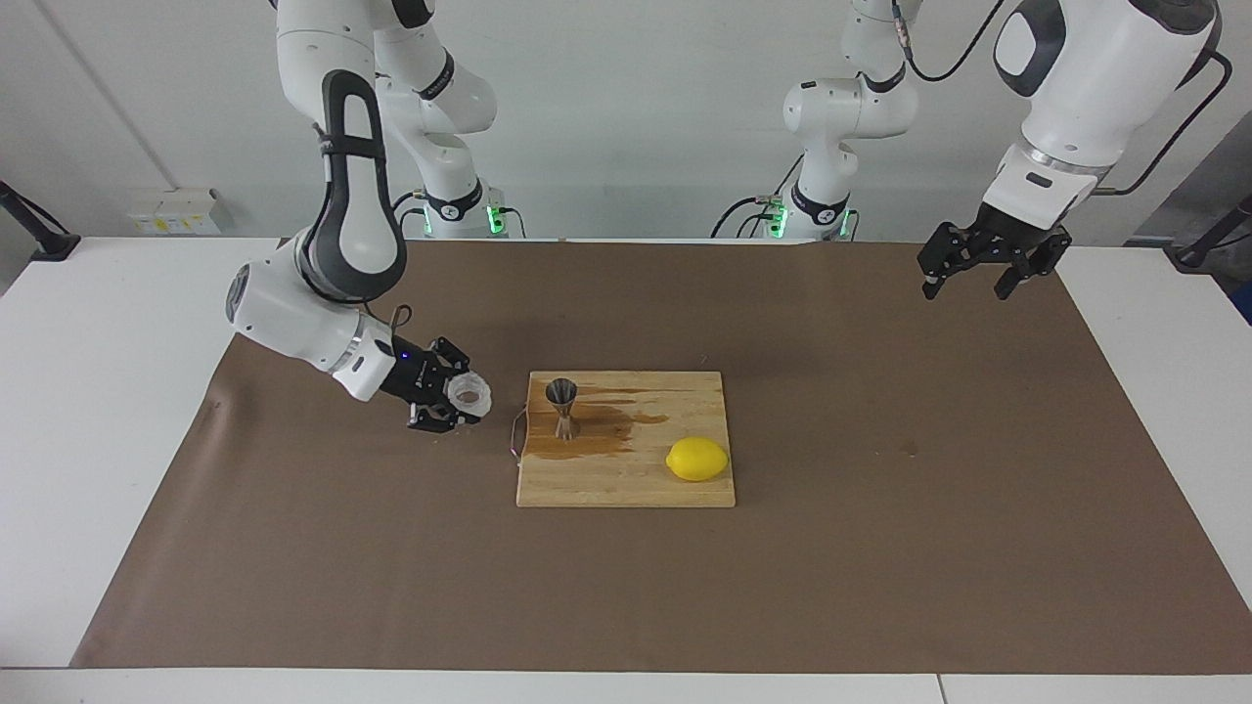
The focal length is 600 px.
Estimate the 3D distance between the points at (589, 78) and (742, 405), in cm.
106.4
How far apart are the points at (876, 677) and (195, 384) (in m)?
1.15
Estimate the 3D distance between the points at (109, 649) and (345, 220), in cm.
66.6
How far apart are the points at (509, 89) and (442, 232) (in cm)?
53.9
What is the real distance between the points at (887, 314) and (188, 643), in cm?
121.5
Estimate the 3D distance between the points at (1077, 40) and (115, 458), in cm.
133.3
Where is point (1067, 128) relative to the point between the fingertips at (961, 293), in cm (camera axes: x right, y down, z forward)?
-2.2, -12.6, -20.5
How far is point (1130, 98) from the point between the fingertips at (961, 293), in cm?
28.0
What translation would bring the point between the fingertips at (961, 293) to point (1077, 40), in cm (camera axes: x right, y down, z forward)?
-2.7, -19.4, -22.4
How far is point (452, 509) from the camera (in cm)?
90.4
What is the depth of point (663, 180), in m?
1.91
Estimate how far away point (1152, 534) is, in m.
0.90
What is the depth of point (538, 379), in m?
1.03
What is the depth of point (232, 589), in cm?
83.2
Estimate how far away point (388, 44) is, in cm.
94.8
